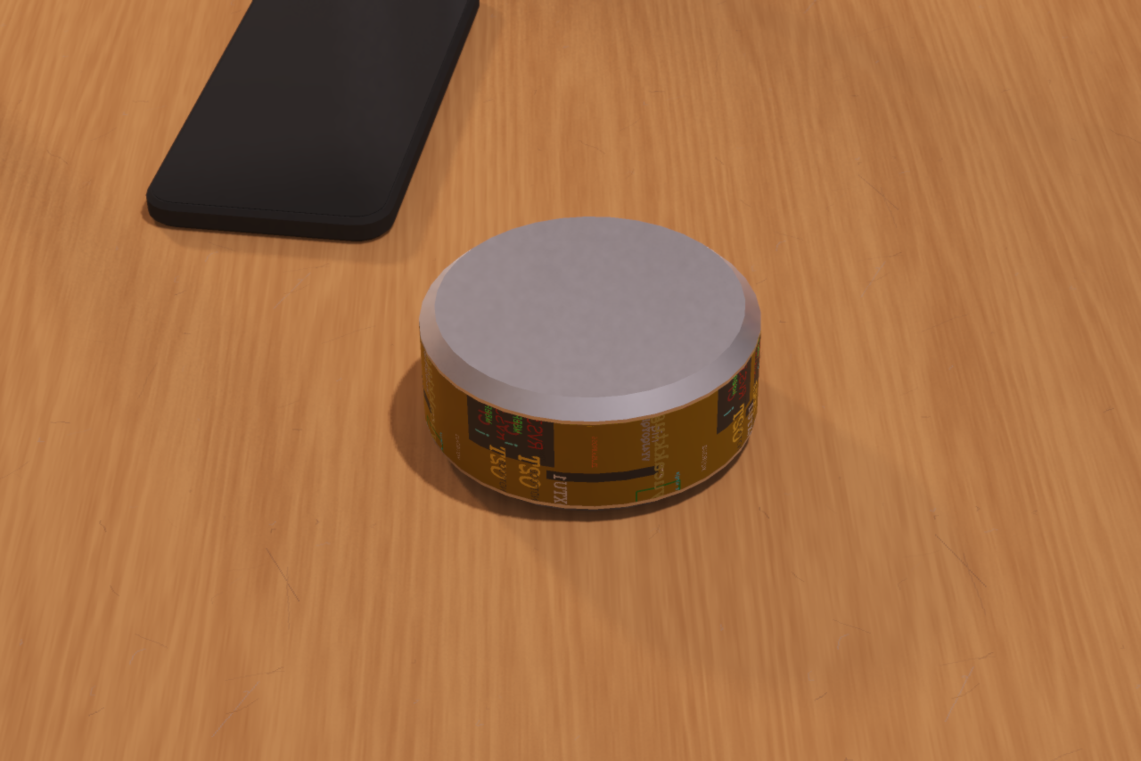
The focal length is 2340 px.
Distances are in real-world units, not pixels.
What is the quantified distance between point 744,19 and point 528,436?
257 mm

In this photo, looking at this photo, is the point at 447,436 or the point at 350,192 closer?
the point at 447,436

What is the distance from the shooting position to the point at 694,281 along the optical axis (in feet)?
1.926

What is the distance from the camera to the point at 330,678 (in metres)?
0.526

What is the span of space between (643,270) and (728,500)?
0.063 meters

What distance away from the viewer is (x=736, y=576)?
0.552m

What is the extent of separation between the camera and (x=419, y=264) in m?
0.656

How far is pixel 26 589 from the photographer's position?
55.1cm

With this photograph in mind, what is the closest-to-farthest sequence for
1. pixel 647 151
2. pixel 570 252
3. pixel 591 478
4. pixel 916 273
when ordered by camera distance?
pixel 591 478
pixel 570 252
pixel 916 273
pixel 647 151

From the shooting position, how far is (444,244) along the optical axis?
0.664 meters

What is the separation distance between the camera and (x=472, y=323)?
574 millimetres

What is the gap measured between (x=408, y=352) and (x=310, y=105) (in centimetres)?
12.0

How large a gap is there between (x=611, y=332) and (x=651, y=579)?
6.2cm

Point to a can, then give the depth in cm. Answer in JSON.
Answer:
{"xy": [590, 363], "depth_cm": 56.0}

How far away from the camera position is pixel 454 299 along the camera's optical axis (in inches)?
22.91

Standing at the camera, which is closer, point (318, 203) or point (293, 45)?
point (318, 203)

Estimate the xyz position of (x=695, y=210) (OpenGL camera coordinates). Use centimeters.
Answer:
(3.6, 4.9, -67.6)

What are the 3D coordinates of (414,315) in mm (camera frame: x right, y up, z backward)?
(-42, 18, -637)
